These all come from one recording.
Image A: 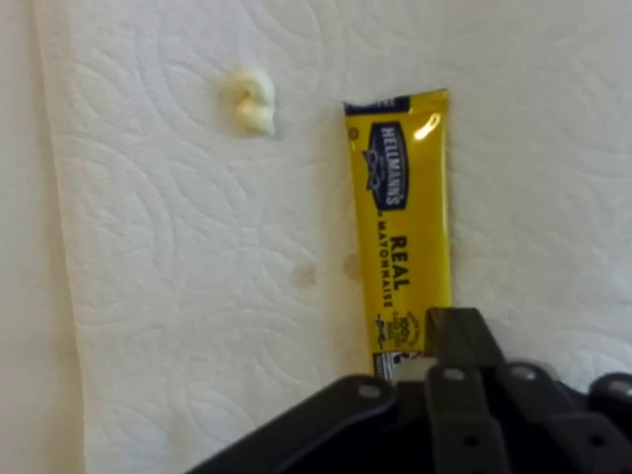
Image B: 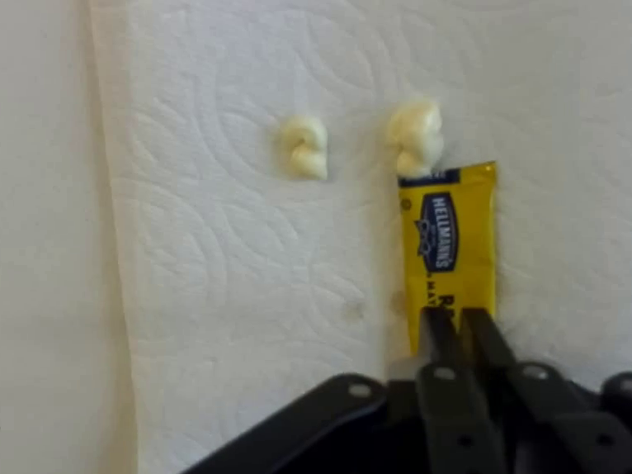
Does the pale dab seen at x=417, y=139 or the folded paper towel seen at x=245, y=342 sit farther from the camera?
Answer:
folded paper towel
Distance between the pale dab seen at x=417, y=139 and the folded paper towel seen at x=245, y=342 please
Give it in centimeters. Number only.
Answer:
8.6
